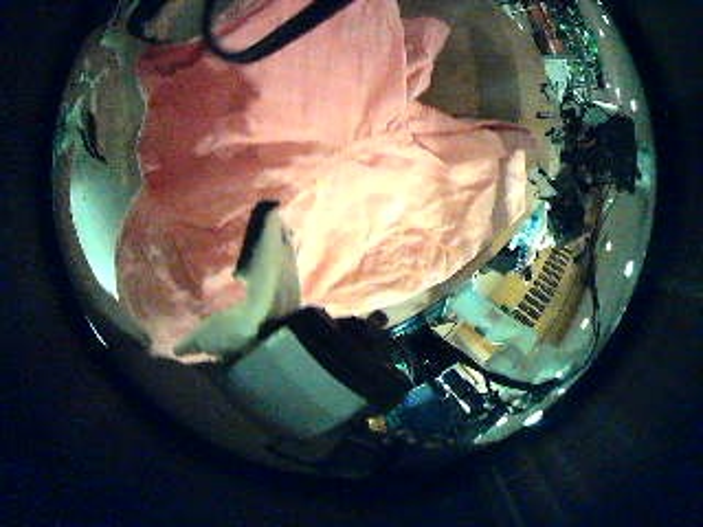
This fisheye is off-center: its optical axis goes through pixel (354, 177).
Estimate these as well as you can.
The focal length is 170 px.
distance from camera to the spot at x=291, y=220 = 4 inches
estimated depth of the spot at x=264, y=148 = 4 inches
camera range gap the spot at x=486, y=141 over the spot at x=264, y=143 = 2 inches
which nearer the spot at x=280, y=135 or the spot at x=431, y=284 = the spot at x=280, y=135
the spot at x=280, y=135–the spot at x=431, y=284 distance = 8 inches
